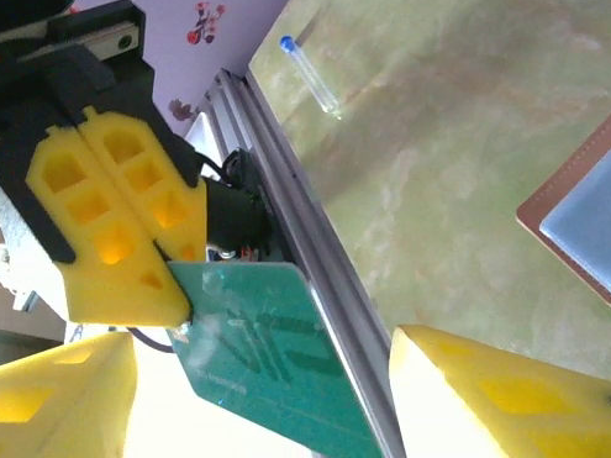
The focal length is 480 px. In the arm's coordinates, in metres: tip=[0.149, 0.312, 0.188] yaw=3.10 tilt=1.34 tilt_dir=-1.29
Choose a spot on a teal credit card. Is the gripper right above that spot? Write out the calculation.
Teal credit card: pixel (256, 352)
Going straight down, the gripper lands at: (310, 363)
Offset right in the picture ≈ -0.020 m
Offset up in the picture ≈ 0.009 m
Picture right, in the arm's axes = (cos(yaw), sin(yaw)) = (cos(3.10), sin(3.10)) = (-0.999, 0.042)
Picture up, in the arm's axes = (-sin(yaw), cos(yaw)) = (-0.042, -0.999)
Move = offset right × picture right + offset up × picture up = -0.020 × (-0.999, 0.042) + 0.009 × (-0.042, -0.999) = (0.020, -0.010) m
Target = tip + move = (0.149, 0.312) + (0.020, -0.010) = (0.169, 0.302) m
Length of the move = √(0.020² + (-0.010)²) = 0.022 m
Lined up (within 0.02 m)? 0.022 ≥ 0.02, so no
